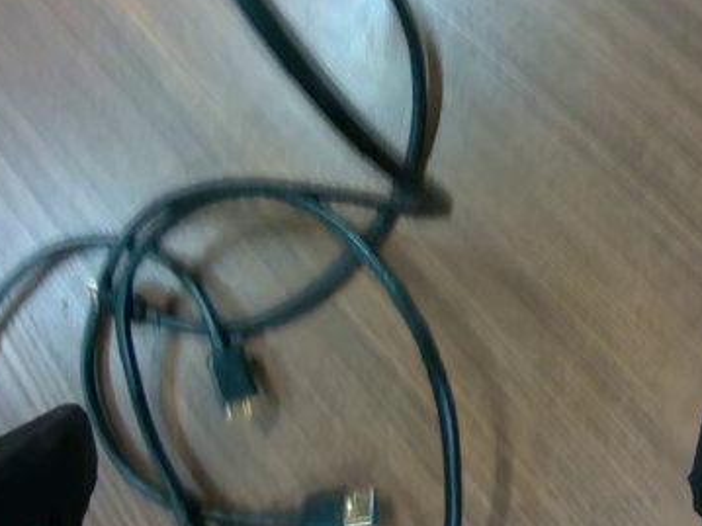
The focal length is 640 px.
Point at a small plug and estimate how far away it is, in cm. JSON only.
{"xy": [339, 511], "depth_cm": 23.5}
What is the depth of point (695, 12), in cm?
22.0
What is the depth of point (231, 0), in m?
0.27
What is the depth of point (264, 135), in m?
0.26
